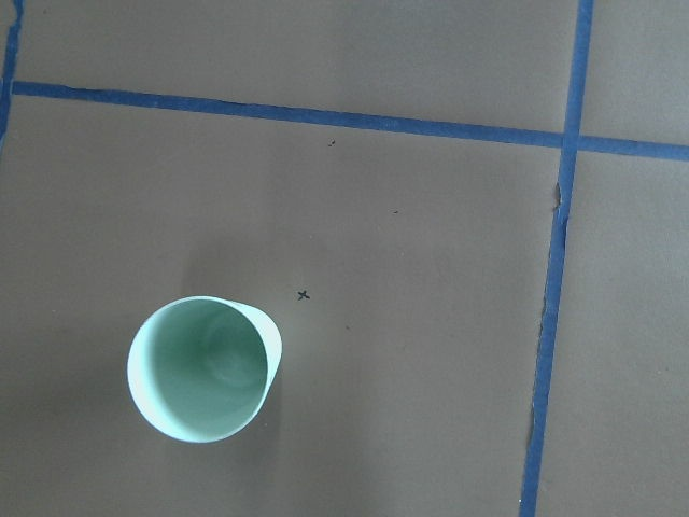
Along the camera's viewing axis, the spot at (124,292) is 349 mm out.
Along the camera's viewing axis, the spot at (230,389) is 330 mm out.
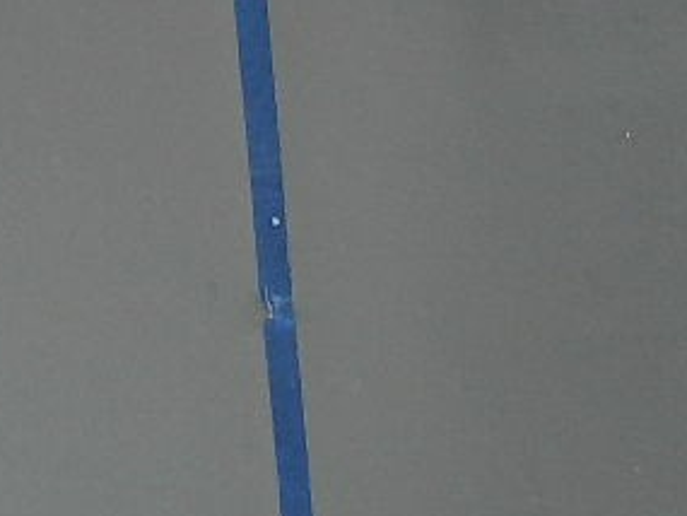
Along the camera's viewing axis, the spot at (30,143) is 322 mm out.
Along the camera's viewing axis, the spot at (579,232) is 361 mm out.
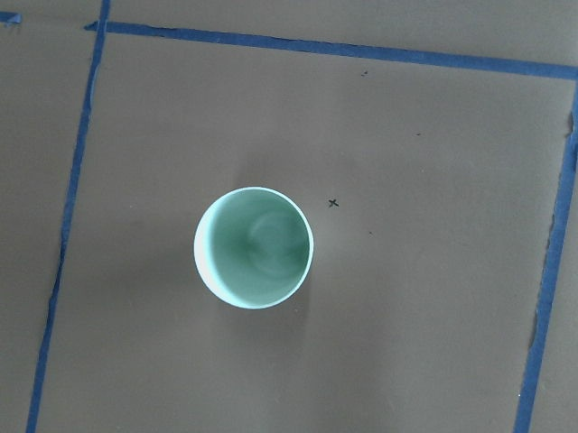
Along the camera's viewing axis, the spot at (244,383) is 345 mm out.
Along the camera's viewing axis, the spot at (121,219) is 369 mm out.
